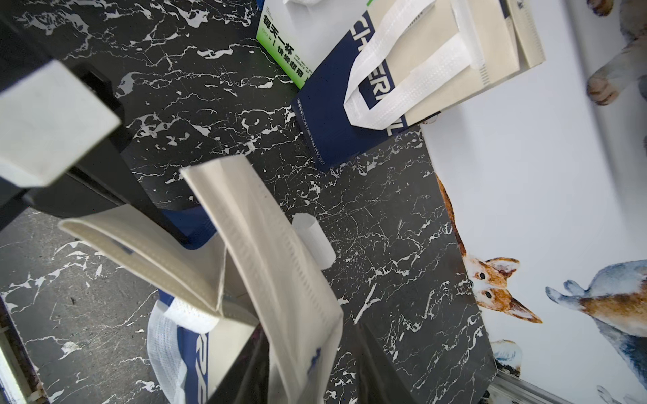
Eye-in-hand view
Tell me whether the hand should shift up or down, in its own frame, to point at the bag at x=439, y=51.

up

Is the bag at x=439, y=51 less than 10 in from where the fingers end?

yes

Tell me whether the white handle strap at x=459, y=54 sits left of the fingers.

no

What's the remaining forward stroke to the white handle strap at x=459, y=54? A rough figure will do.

6 in

